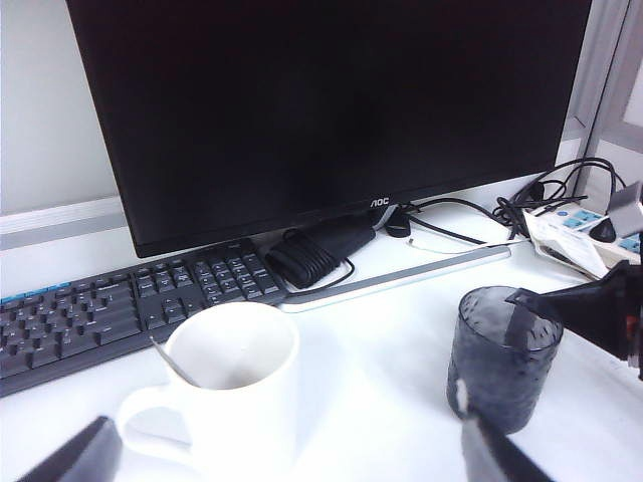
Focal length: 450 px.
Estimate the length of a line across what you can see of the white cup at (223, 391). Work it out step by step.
Real span ≈ 9.7 cm
Edges: (143, 388), (295, 394)
Span in pixels = √((295 - 143)² + (394 - 388)²) = 152 px
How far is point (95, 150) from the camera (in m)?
0.49
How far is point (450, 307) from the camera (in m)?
0.52
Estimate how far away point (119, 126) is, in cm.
39.5
